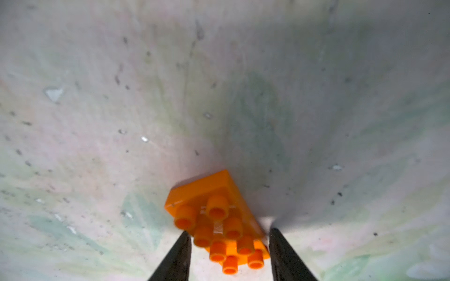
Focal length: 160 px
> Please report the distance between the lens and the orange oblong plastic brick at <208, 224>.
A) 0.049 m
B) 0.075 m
B
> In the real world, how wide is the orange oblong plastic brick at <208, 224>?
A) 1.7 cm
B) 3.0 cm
B
